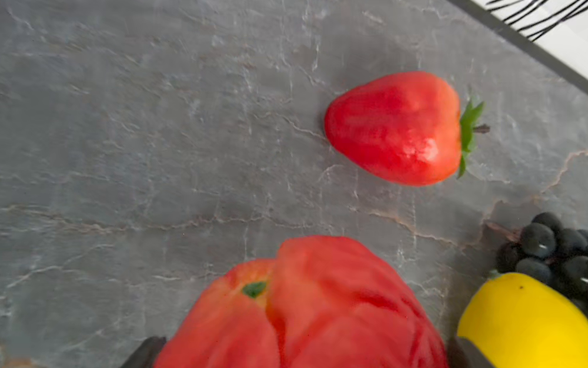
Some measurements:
I wonder if point <364, 184> is further away from the camera than point <53, 311>. Return a boolean. Answer: true
What's the front-to-back distance from point <254, 285> to point <451, 221>, relative to the camera? Tell me briefly. Answer: Approximately 16cm.
Please tell me the depth of point <59, 158> as seen from the camera. Answer in a sentence. Answer: I'd say 18cm.
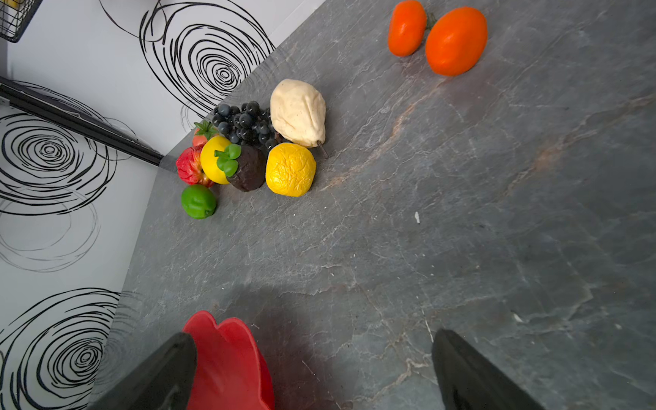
I wonder if point <499, 216> is further away from the camera than point <606, 224>. Return a boolean. Answer: true
What's the front-to-back distance from point <232, 153> to point <248, 49>, relative to the camera? Tell me briefly. Answer: Approximately 21cm.
Please tell me the depth of point <322, 134> as seen from the camera. Answer in a sentence. Answer: I'd say 28cm.
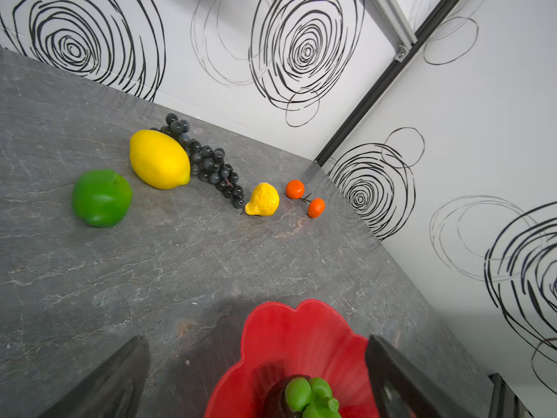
I wonder if point <65, 299> is further away from the camera than point <304, 121>. Return a boolean. Answer: false
What's the front-to-back distance from point <428, 293> to point <300, 137>, relative to the camera? Tell me briefly. Answer: Approximately 13cm.
Please tell me the depth of point <507, 128> as seen from the camera. Answer in a sentence. Answer: I'd say 61cm.
